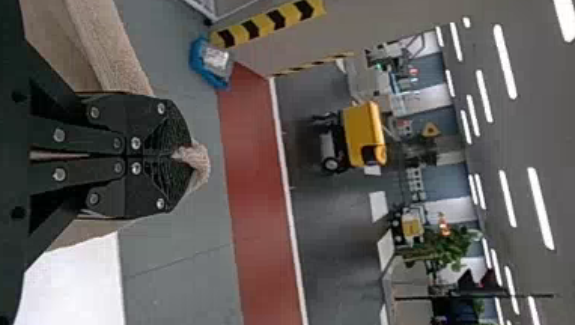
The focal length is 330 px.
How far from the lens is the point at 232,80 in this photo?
2.40m

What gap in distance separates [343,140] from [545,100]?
2.65m

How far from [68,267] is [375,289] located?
5586mm

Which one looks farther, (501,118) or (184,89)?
(501,118)

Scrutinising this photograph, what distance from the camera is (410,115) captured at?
13121 mm

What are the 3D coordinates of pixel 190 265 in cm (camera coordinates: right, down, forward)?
(-49.2, 52.4, 169.9)

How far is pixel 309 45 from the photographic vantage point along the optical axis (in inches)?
93.35

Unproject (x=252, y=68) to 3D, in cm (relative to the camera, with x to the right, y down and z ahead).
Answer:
(-28.4, -76.5, 265.1)

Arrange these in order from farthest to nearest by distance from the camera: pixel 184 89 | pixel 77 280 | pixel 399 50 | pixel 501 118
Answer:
pixel 399 50, pixel 501 118, pixel 184 89, pixel 77 280

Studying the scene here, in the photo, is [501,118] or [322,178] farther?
[501,118]

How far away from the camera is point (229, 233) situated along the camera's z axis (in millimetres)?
2058

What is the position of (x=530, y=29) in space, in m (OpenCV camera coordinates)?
(3.132, -1.717, 3.981)

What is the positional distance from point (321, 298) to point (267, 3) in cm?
265.7

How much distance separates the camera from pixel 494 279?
5232 mm

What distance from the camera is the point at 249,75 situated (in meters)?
2.65

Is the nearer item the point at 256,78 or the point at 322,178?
the point at 256,78

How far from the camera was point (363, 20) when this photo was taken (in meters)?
2.09

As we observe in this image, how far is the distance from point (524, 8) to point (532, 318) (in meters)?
6.42

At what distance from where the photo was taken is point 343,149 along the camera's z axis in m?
3.96

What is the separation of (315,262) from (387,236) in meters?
4.53

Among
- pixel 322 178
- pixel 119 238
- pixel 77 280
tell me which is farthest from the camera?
pixel 322 178

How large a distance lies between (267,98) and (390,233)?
600.7 centimetres

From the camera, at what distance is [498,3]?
2072 mm
